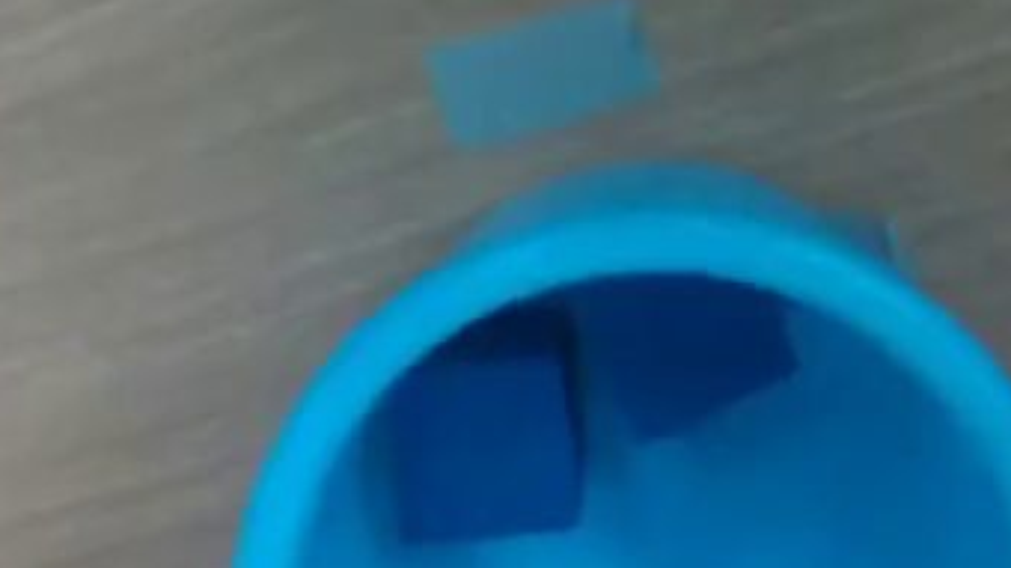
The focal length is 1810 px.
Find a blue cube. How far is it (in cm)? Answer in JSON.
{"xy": [483, 417], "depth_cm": 25.7}
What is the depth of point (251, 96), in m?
0.280
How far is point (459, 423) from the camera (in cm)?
25.8
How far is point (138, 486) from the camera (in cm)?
29.0
